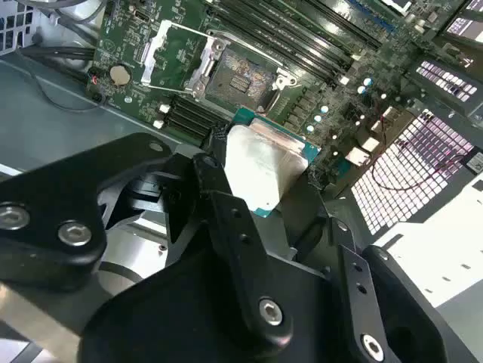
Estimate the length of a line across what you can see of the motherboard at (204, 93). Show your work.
True size: about 33.4 cm
Endpoints: (91, 93), (405, 93)
Size in pixels = 405 - 91 = 314 px
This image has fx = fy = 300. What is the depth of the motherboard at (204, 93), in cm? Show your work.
Depth = focal length * true size / size in pixels = 300 * 33.4 / 314 = 31.9 cm
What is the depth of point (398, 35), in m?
0.282
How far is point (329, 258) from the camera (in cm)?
9.8
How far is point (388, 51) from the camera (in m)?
0.291
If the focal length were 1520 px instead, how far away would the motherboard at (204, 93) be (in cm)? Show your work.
Depth = focal length * true size / size in pixels = 1520 * 33.4 / 314 = 161.7 cm
